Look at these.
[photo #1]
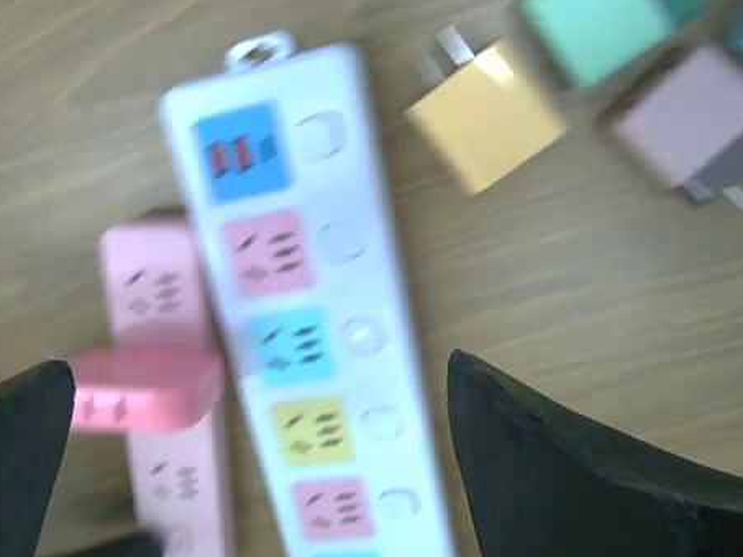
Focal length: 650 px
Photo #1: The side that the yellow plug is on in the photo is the right.
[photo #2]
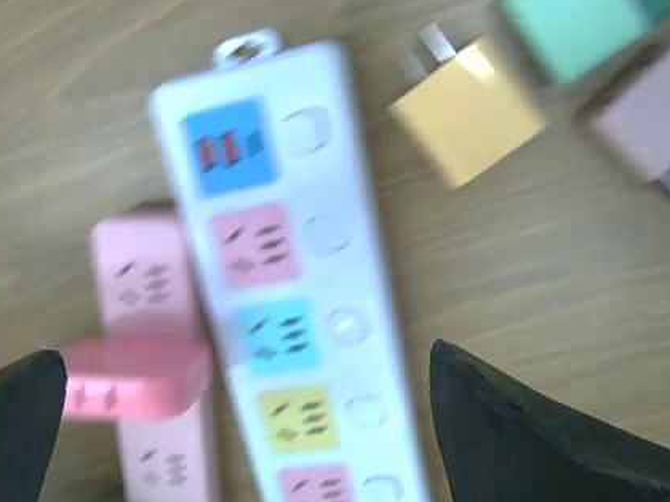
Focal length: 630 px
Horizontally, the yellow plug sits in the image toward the right.
